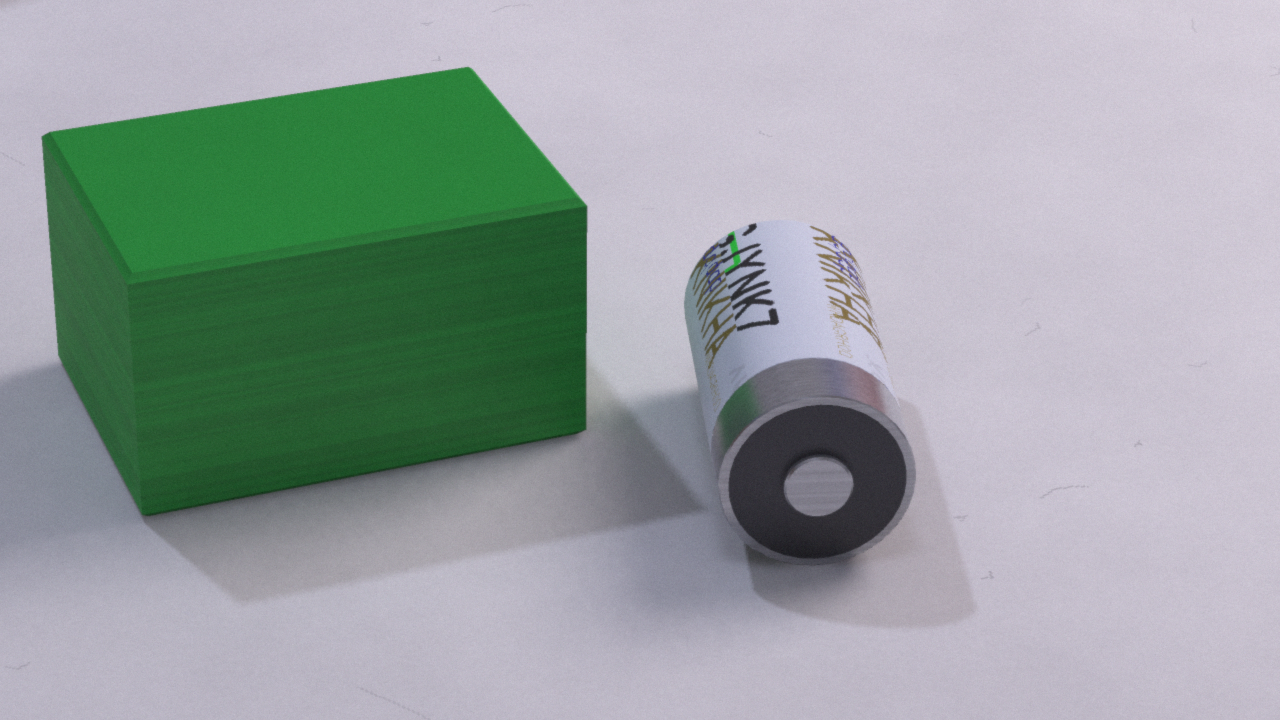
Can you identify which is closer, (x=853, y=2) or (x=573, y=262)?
(x=573, y=262)

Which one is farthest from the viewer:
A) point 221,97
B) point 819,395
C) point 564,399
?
point 221,97

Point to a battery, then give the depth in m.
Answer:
(797, 394), 0.474 m

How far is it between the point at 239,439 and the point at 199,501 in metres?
0.010

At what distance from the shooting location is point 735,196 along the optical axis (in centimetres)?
57.9

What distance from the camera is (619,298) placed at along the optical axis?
1.803 ft

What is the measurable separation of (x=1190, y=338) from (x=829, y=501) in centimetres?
8.6

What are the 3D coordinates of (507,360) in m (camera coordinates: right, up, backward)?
(-0.018, 0.000, -0.503)

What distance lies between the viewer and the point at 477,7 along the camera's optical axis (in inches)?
25.25

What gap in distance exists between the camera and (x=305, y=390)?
49.3 cm

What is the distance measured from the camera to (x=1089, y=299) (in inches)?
21.69

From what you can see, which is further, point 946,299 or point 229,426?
point 946,299

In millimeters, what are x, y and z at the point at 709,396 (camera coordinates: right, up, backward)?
(9, -5, -492)

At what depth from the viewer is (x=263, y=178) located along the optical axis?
500 millimetres

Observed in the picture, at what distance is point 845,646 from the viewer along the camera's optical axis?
469 mm

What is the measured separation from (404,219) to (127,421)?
0.150ft

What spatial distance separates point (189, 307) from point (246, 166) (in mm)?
30

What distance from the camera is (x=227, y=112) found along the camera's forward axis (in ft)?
1.700
